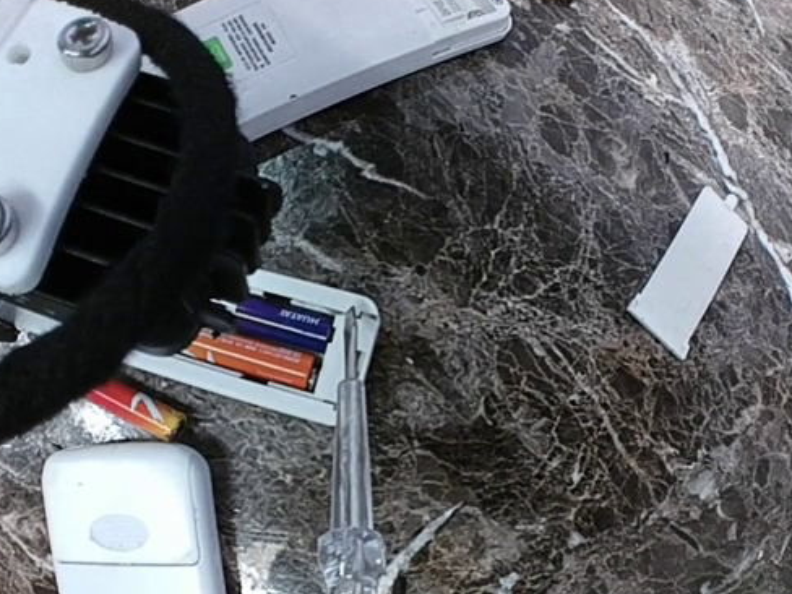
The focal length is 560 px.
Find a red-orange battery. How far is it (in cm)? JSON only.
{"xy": [258, 359], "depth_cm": 14.6}
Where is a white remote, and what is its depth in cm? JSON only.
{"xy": [132, 525], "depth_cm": 14.6}
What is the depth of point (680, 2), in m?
0.177
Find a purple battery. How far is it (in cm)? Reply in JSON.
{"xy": [288, 323], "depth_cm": 14.6}
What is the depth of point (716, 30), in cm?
17.6
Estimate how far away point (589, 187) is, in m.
0.170
